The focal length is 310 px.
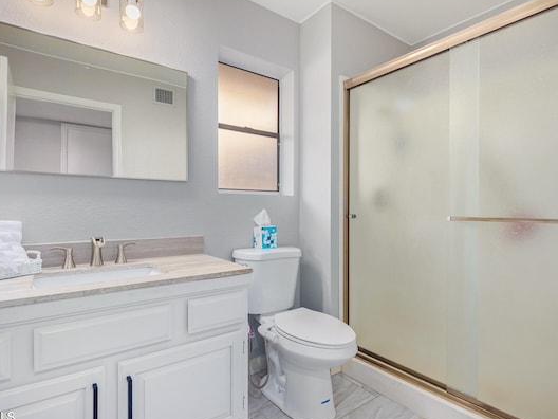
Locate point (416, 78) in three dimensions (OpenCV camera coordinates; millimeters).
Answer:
(784, -741, 1740)

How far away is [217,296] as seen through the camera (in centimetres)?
129

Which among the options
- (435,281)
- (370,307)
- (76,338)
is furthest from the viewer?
(370,307)

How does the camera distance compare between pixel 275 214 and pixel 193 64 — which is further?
pixel 275 214

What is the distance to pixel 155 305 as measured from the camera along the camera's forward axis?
114 cm

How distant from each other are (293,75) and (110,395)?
2096 mm

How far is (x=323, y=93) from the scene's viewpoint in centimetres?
207

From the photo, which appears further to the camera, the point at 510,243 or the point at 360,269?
the point at 360,269

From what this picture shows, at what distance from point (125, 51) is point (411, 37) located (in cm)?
215

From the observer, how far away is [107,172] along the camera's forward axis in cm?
151

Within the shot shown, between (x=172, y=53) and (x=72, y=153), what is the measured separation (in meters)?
0.77

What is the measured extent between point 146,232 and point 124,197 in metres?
0.21

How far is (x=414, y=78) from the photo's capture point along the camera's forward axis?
5.74ft

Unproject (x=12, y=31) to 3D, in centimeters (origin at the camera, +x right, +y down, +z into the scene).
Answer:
(-114, -76, 131)

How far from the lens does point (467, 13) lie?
2164mm

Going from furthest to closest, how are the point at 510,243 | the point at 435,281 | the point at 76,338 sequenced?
the point at 435,281 > the point at 510,243 > the point at 76,338

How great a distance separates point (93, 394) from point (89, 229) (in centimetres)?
75

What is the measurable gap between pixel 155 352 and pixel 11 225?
798 mm

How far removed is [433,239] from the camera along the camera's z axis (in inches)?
65.7

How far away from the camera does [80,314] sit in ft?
3.28

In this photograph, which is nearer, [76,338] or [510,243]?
[76,338]

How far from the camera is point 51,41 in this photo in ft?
4.54

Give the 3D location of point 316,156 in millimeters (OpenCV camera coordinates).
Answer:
(260, -369, 2117)
